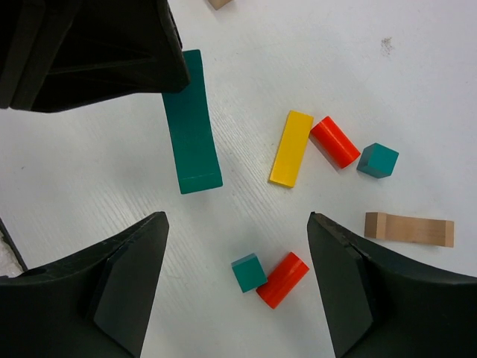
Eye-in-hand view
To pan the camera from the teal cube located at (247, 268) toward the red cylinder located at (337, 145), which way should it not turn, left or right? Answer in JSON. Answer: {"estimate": "left"}
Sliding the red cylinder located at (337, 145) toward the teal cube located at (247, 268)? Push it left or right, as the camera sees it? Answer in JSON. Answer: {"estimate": "left"}
